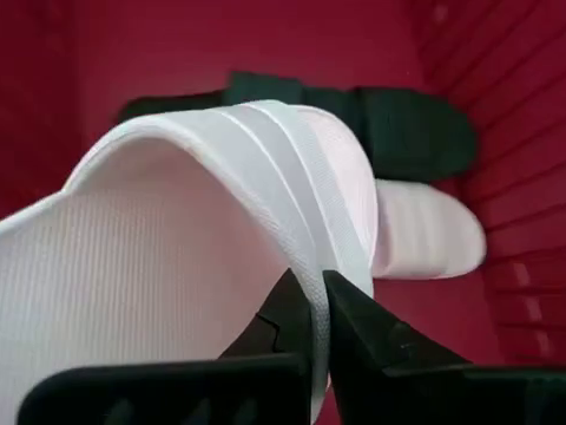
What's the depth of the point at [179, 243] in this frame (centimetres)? 14.8 centimetres
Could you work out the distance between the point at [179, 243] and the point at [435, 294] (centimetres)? 31.4 centimetres
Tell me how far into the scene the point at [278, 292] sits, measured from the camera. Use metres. 0.088 metres
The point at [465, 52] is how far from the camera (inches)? 15.1 inches
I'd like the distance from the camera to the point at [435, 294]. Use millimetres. 385 millimetres
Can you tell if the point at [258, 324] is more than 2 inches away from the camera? Yes
